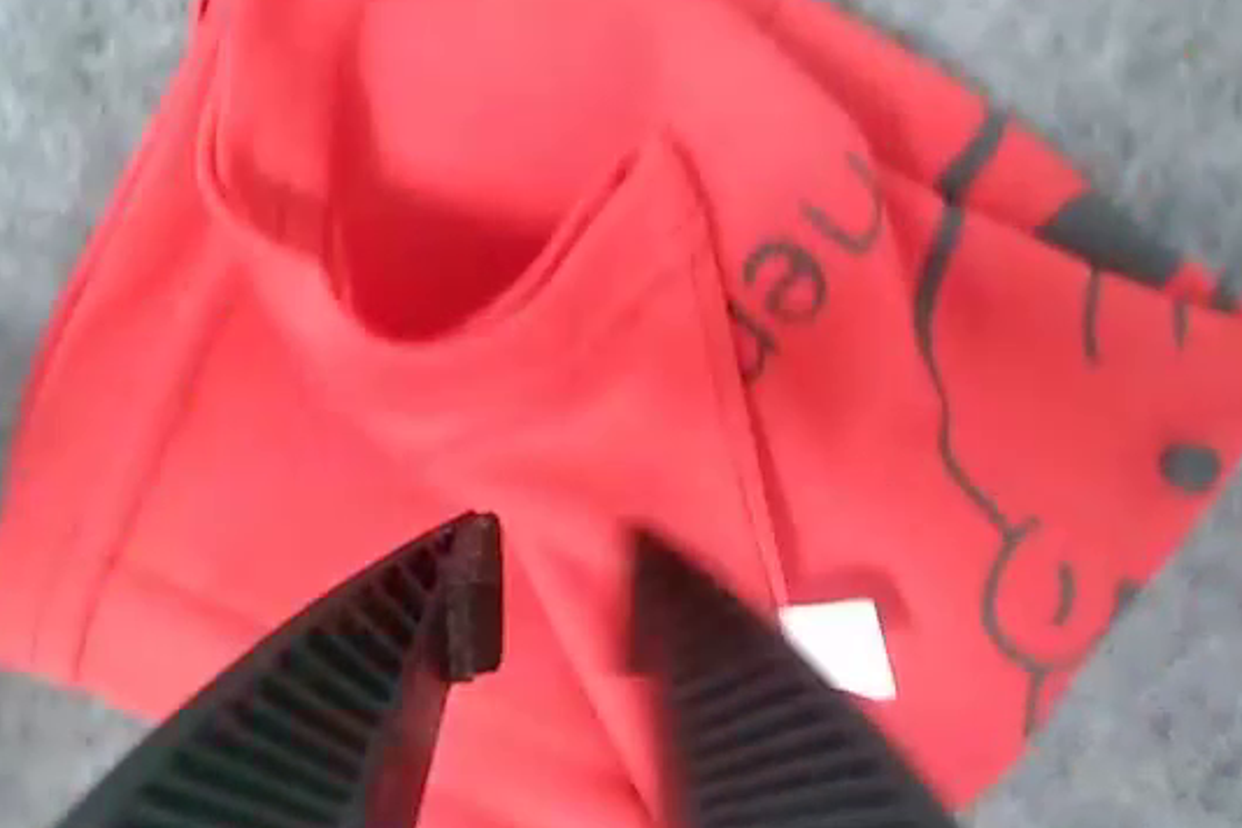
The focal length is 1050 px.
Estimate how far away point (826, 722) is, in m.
0.095
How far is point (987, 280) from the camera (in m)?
0.170
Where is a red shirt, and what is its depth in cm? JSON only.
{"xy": [505, 259], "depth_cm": 16.2}
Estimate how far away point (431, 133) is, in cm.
16.5
